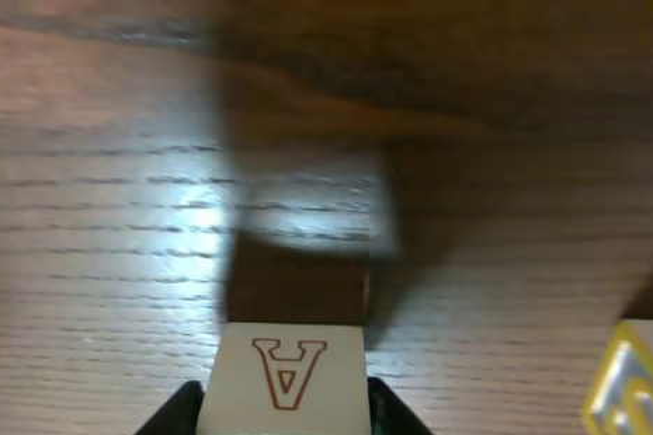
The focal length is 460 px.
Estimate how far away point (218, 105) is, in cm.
7.8
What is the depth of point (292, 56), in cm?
7.3
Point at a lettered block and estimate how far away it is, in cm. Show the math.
Location: (284, 418)
Endpoints: (200, 413), (368, 413)
Size in the image = 368 - 200 = 168 px
True size ≈ 3.0 cm
Depth = focal length * true size / size in the image = 460 * 3.0 / 168 = 8.2 cm
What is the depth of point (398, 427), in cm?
7.3
